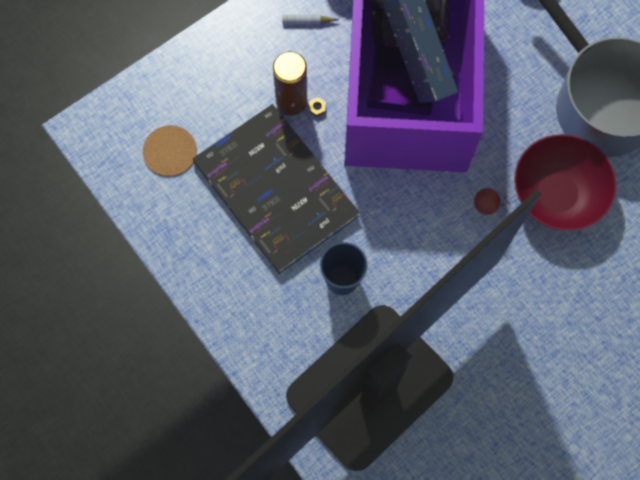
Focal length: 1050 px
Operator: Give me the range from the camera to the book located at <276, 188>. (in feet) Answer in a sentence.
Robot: In this image, the depth of the book located at <276, 188> is roughly 5.5 ft.
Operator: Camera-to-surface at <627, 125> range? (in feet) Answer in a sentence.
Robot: The z-distance from the camera to the surface at <627, 125> is 5.7 ft.
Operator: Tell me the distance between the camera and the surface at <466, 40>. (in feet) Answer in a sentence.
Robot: Along the camera's viewing axis, the surface at <466, 40> is 5.6 ft out.
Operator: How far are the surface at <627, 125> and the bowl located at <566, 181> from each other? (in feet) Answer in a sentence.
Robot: Measured in 3D, the distance from the surface at <627, 125> to the bowl located at <566, 181> is 0.5 ft.
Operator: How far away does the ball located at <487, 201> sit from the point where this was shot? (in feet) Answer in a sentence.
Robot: From the viewpoint of this photo, the ball located at <487, 201> is 5.4 ft away.
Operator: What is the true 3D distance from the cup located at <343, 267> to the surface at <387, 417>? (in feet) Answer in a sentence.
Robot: The segment joining the cup located at <343, 267> and the surface at <387, 417> has a length of 0.8 ft.
